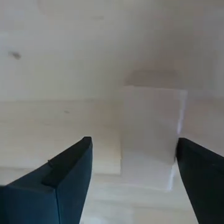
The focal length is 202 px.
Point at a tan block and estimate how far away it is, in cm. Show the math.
Position in the image: (150, 134)
Edge pixels: (121, 134), (176, 140)
Size in the image = √((176 − 121)² + (140 − 134)²) = 55 px
Physical size ≈ 2.9 cm
Distance = focal length × physical size / size in the image = 202 × 2.9 / 55 = 10.7 cm
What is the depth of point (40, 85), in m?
0.142
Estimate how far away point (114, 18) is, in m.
0.113
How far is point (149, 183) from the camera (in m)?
0.116
